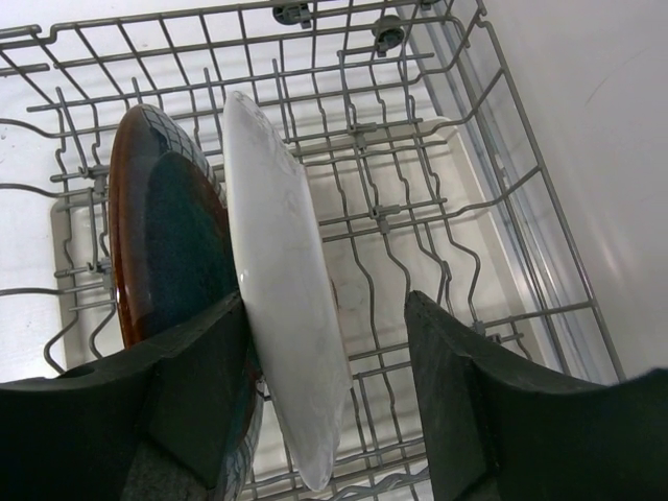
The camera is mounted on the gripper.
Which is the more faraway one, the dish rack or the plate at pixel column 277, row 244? dish rack
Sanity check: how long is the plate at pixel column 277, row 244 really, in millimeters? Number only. 168
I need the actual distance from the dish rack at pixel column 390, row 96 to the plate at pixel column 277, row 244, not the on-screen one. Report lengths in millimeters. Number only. 302
